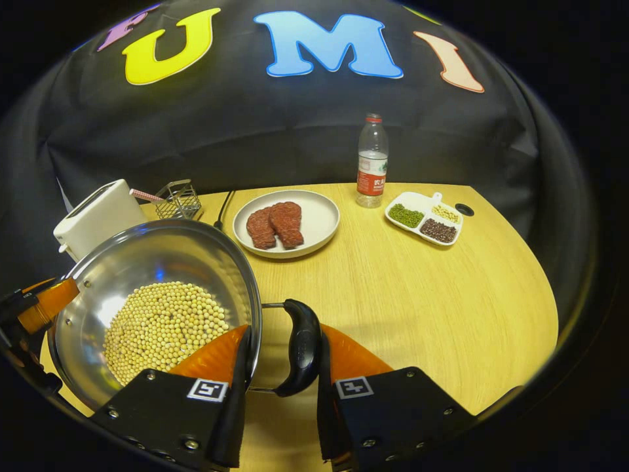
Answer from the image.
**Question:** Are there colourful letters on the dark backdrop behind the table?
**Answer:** Yes, there are large colourful letters on it.

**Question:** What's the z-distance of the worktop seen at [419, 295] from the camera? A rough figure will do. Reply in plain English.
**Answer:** Measured from the camera, the worktop seen at [419, 295] is 28 centimetres away.

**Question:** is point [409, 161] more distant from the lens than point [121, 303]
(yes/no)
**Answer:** Yes

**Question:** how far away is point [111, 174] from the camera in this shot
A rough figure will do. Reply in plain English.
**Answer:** The z-distance from the camera to point [111, 174] is 43 centimetres.

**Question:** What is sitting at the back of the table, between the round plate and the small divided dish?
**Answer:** A clear plastic bottle

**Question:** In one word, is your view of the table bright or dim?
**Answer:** Bright

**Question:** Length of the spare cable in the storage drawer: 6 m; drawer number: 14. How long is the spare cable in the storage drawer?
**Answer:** 6 m

